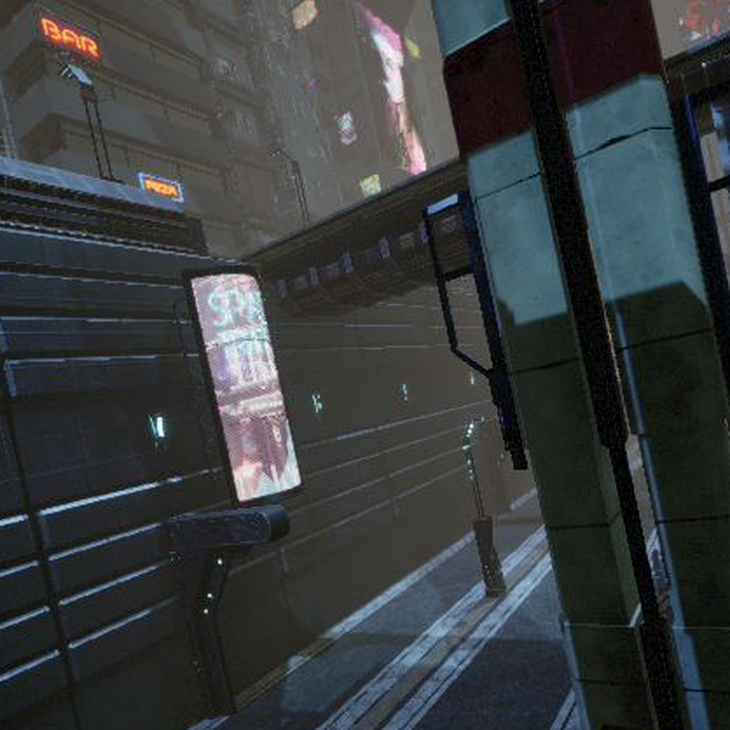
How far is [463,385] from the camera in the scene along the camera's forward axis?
93.7ft

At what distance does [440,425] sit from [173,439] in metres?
13.4

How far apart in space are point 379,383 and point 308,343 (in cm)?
428

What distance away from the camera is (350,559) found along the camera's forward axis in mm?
19116

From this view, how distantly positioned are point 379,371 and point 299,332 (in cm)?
470

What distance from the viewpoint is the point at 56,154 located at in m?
25.5

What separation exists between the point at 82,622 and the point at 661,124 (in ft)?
44.7

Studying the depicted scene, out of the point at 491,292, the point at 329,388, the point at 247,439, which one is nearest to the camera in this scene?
the point at 491,292

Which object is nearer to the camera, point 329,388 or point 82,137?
point 329,388

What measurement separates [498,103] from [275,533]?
9.33 meters

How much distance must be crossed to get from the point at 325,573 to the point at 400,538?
4.42 metres

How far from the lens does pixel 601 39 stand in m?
5.49

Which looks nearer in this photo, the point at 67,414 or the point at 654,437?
the point at 654,437

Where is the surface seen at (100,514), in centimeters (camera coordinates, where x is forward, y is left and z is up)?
(1306, 580, -340)

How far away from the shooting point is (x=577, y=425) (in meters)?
5.77

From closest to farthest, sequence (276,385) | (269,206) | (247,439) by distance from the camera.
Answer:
1. (247,439)
2. (276,385)
3. (269,206)

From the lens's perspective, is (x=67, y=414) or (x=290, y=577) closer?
(x=67, y=414)

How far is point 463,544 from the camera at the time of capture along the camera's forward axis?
78.4 feet

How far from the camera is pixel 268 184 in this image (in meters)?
43.6

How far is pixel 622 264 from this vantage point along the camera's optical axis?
5.45 metres

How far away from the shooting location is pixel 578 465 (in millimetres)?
5818

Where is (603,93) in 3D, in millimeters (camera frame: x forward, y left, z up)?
(5517, -2381, 2665)

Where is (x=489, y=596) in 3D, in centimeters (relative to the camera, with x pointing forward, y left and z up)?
(1677, -398, -736)
